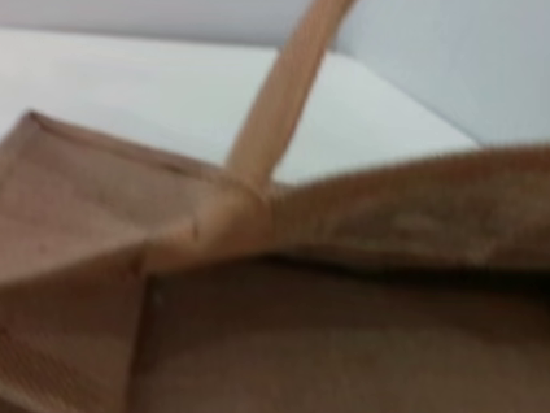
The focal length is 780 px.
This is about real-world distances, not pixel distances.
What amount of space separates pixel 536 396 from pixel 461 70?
1.247ft

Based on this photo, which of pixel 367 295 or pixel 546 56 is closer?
pixel 367 295

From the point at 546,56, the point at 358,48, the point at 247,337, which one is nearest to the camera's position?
the point at 247,337

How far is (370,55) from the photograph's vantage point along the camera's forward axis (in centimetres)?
78.3

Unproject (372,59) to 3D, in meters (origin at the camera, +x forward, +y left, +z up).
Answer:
(0.777, -0.096, 0.144)

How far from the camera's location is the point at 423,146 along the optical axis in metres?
0.60

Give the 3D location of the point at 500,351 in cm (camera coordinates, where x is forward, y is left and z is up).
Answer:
(35.3, -10.0, -6.4)

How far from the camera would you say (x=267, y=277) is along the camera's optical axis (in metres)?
0.38

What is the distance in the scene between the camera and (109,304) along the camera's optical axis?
1.047ft

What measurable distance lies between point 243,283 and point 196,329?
0.05 meters

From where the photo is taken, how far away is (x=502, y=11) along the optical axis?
61.1 cm

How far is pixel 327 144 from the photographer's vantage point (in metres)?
0.57

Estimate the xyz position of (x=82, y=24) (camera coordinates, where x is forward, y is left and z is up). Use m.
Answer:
(0.777, 0.190, 0.180)

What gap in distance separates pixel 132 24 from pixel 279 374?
560 mm

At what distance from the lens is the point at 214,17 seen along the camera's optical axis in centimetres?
81.1

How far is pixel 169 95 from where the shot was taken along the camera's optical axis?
2.061 feet

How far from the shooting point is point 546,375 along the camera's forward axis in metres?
0.34

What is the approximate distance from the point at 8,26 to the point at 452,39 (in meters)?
0.41

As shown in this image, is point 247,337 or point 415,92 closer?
point 247,337

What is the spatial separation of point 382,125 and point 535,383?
32.5 centimetres

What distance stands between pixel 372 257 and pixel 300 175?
128mm

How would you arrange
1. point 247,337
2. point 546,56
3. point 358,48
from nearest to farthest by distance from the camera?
point 247,337 < point 546,56 < point 358,48
